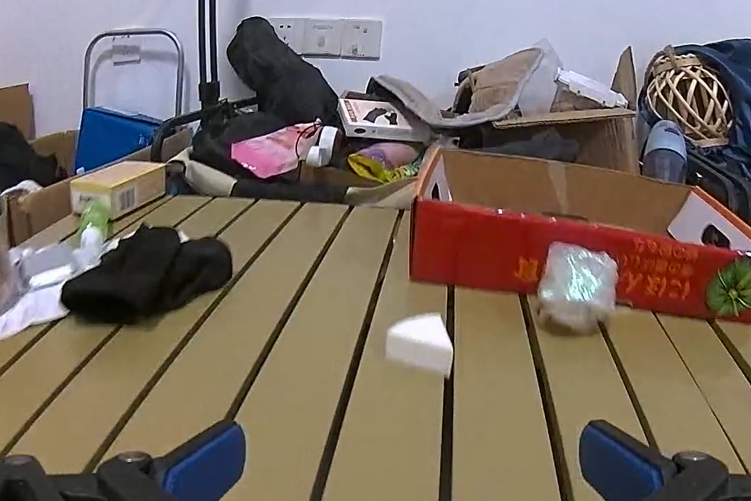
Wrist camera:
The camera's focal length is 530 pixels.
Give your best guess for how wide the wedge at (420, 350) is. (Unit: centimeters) roughly 4.4cm
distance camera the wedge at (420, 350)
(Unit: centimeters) roughly 32.9cm
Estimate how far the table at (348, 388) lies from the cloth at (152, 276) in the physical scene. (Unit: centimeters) roughly 17.2cm
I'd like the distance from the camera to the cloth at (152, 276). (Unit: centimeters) roughly 35.4cm
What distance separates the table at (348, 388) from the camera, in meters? roughly 0.321m
